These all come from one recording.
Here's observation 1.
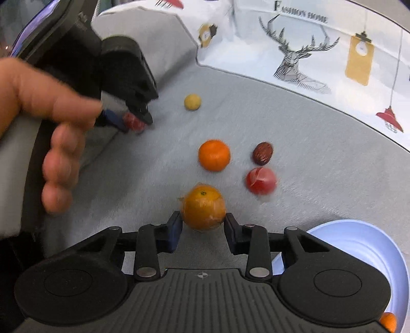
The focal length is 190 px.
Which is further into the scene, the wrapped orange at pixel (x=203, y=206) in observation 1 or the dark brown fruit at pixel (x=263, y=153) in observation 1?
dark brown fruit
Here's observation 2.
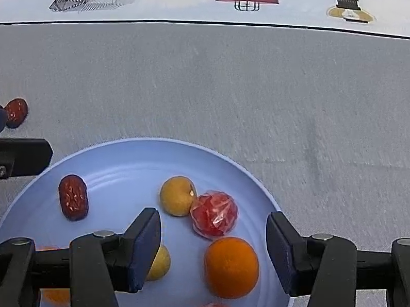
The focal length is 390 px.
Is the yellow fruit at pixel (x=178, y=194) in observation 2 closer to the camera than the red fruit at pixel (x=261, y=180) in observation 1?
no
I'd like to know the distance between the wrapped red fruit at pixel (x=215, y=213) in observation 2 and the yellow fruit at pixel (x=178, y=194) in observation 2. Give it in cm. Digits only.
3.2
